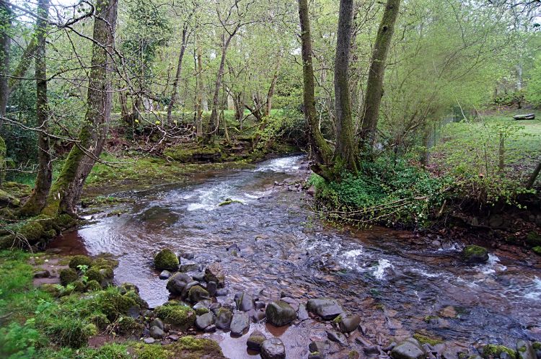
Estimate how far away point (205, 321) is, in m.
4.641
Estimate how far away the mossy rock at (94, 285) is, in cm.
501.6
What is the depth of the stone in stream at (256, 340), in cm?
417.2
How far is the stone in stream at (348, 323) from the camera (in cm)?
456.6
